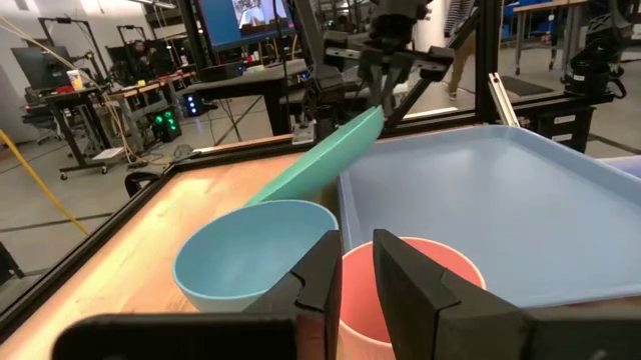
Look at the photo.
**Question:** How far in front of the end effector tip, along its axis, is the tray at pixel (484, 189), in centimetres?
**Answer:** I'd say 33 cm.

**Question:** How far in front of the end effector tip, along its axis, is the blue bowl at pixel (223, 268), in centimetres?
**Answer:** I'd say 19 cm.

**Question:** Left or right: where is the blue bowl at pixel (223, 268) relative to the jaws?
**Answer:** It's left for the blue bowl at pixel (223, 268).

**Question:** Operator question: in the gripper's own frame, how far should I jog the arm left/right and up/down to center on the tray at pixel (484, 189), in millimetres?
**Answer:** To line the gripper up with the tray at pixel (484, 189) in its own frame, it should move 216 mm to the right and 107 mm down.

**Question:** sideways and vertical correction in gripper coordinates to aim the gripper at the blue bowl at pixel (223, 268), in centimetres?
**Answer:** You'd move 12 cm to the left and 15 cm down.

